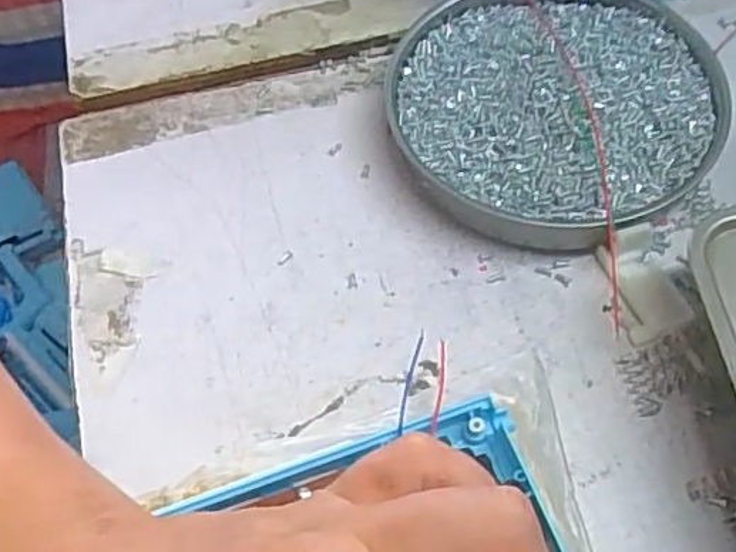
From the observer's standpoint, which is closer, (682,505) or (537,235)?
(682,505)

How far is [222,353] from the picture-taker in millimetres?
304

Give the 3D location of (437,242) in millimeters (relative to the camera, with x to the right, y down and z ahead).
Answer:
(28, -13, 324)

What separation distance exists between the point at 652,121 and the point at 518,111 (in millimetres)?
56

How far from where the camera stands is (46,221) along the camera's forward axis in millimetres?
1134

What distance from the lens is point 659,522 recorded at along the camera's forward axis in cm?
26.0

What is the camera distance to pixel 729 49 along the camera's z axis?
0.368m

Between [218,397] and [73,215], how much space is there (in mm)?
108

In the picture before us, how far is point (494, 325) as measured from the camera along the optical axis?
0.993 feet

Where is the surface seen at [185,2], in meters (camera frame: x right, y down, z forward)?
(-0.088, -0.132, 0.394)

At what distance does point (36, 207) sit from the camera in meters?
1.139

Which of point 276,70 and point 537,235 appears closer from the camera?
point 537,235

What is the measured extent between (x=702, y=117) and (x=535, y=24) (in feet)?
0.289

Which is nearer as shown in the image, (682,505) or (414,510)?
(414,510)

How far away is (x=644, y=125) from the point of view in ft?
1.069

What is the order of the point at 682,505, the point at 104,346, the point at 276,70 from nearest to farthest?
the point at 682,505 → the point at 104,346 → the point at 276,70

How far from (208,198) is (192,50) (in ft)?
0.263

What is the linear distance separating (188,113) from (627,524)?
0.819ft

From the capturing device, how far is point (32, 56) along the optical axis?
116.4 cm

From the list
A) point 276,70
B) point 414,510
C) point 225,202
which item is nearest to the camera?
point 414,510

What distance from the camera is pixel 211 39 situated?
0.378 m

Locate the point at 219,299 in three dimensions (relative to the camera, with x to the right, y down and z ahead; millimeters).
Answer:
(-57, 9, 315)

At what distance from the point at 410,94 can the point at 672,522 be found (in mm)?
195
